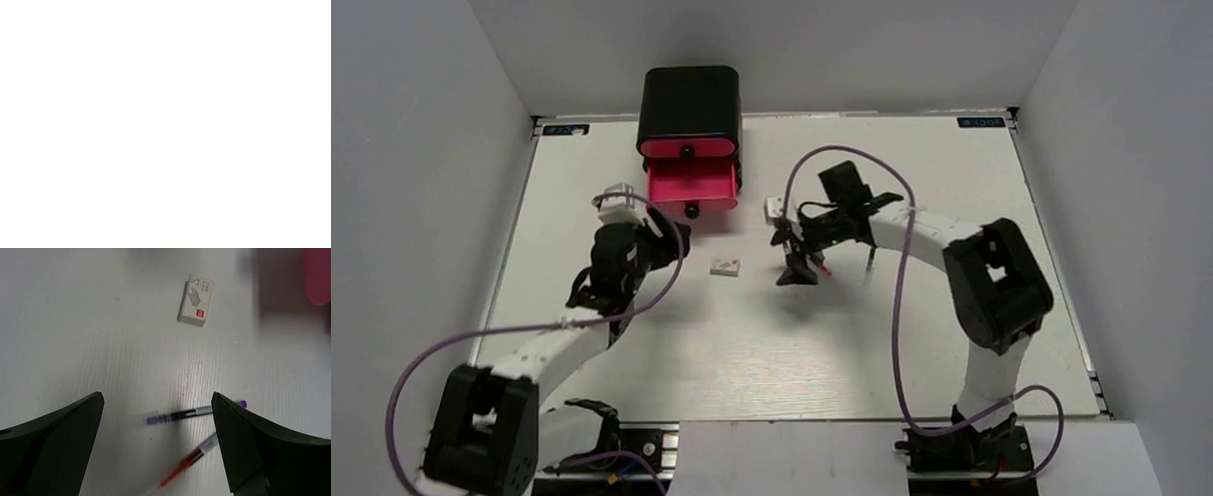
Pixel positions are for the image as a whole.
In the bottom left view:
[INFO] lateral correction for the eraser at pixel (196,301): right
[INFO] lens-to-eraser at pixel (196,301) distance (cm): 23.2
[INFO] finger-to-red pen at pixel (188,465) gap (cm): 10.5
